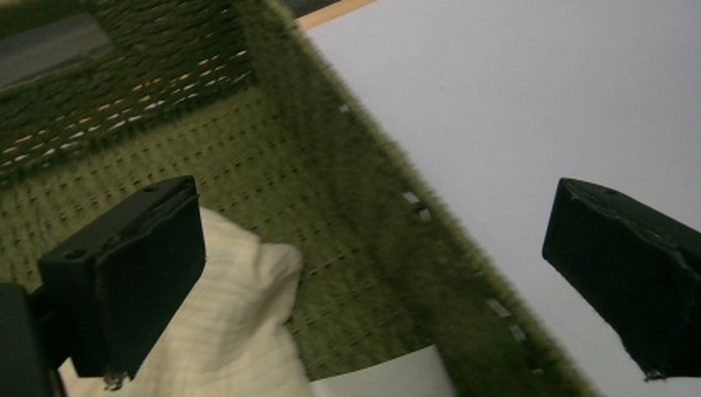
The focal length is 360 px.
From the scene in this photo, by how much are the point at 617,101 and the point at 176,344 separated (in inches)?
15.12

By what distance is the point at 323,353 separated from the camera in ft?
0.70

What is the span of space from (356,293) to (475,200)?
11.3cm

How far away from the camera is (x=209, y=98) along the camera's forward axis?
0.30m

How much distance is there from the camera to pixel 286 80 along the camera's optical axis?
0.23 meters

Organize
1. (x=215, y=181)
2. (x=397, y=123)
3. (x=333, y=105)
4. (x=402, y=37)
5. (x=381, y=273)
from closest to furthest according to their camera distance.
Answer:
(x=333, y=105) → (x=381, y=273) → (x=215, y=181) → (x=397, y=123) → (x=402, y=37)

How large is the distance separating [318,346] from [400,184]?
12.4 cm

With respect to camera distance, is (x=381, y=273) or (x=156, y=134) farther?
(x=156, y=134)

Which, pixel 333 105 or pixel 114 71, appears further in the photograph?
pixel 114 71

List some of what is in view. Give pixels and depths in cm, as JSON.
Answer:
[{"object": "basket wall", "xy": [389, 205], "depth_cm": 17.1}, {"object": "cloth", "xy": [240, 331], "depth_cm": 20.3}, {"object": "blue mat", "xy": [531, 91], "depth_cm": 31.4}]

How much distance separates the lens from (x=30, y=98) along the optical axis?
0.24 metres

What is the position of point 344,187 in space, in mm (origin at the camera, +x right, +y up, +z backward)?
(-4, 7, -223)

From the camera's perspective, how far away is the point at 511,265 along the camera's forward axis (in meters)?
0.24

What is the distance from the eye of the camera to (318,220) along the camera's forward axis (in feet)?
0.83

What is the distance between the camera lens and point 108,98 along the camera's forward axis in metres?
0.27

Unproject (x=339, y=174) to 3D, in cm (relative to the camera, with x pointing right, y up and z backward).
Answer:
(-0.7, 1.5, -21.9)

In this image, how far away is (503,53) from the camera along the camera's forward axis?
1.098 feet

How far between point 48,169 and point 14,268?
0.255 feet
